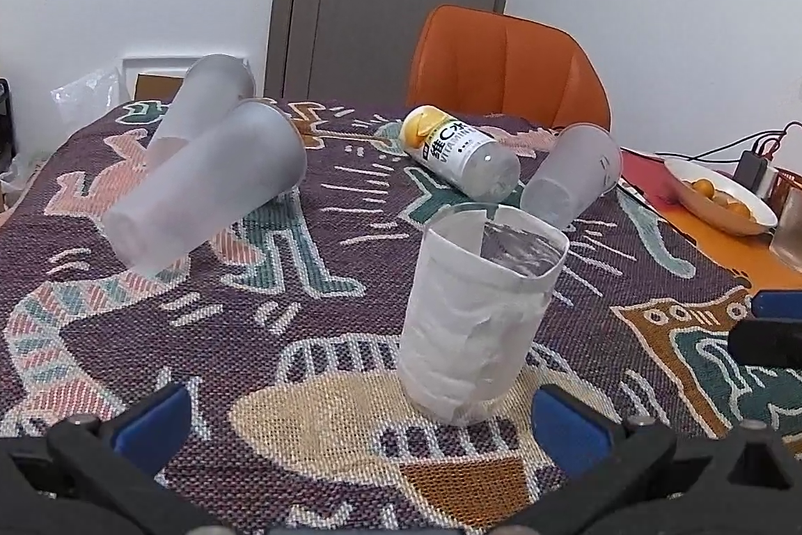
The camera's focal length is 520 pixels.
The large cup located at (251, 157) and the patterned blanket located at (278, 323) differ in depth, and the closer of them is the patterned blanket.
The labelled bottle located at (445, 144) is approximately 0.06 metres in width.
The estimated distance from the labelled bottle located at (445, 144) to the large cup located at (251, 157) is 0.21 metres.
